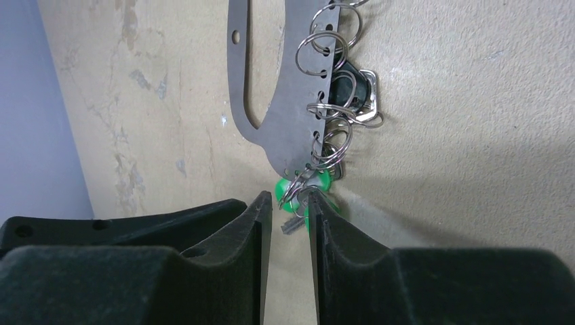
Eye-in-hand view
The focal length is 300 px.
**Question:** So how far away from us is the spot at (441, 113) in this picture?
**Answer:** Approximately 11.8cm.

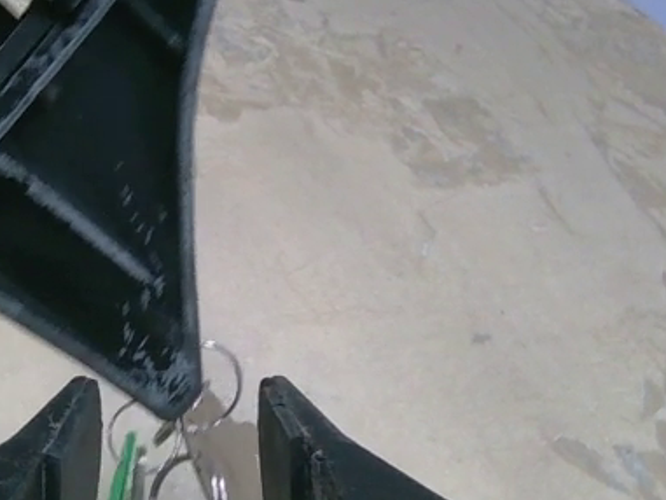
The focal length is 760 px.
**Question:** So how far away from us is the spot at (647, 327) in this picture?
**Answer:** Approximately 38.9cm.

